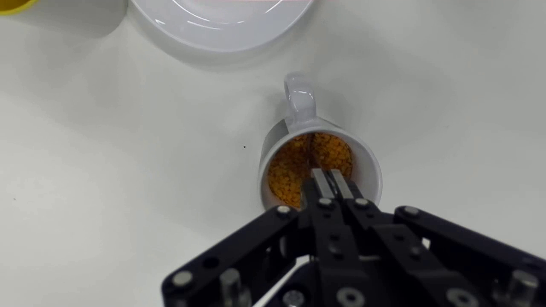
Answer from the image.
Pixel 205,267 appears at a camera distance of 0.089 meters.
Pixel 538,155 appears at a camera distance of 0.305 meters.
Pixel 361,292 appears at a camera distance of 0.069 meters.
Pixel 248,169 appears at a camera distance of 0.309 meters.
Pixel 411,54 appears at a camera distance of 0.281 meters.
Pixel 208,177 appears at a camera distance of 0.310 meters.
